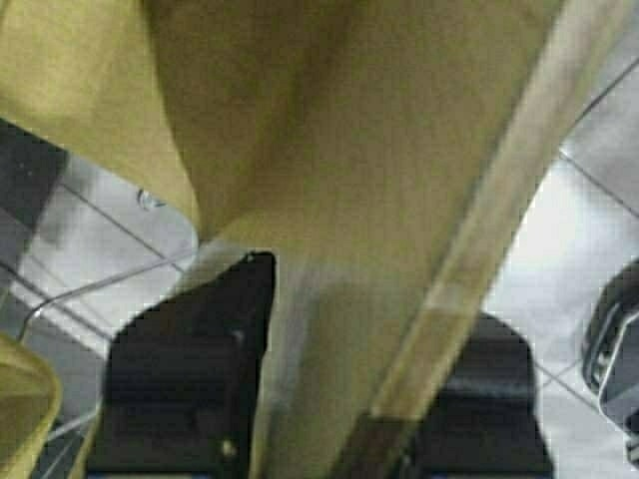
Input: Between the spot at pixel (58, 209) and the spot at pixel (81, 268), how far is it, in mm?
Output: 112 mm
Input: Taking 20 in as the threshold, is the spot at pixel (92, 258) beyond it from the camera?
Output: yes
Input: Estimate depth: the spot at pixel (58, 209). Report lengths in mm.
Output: 1011 mm
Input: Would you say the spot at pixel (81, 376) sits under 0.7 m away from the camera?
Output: no
